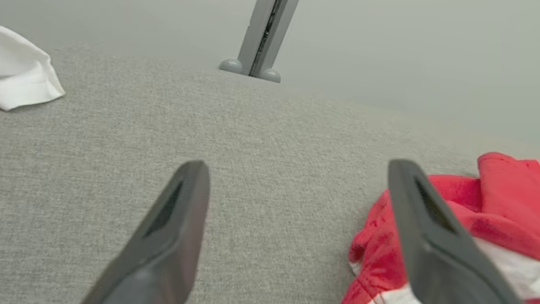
Operator: distance the spot at (381, 0) and the spot at (334, 20)
(in cm) Number only.
Robot: 9.1
Operator: Please report the distance between the lens and the spot at (381, 0). (in cm) Number only.
Robot: 78.3
Operator: From this vantage point, how far off is the spot at (266, 289) in cm? Number only.
Robot: 22.5
Operator: Of the two, the spot at (334, 20) and the spot at (437, 122), which is closest to the camera?
Robot: spot at (437, 122)
Operator: At what distance from the camera does the spot at (455, 3) appear in cm? Number only.
Robot: 80.8
Operator: How far off is the spot at (437, 122) from the spot at (455, 3) in cm? Number only.
Robot: 39.9
Operator: Which object, the spot at (190, 20) or the spot at (162, 136), has more distance to the camera?
Robot: spot at (190, 20)
Operator: How far do you reckon the spot at (266, 289) is from the spot at (190, 20) in cm? Number only.
Robot: 60.7
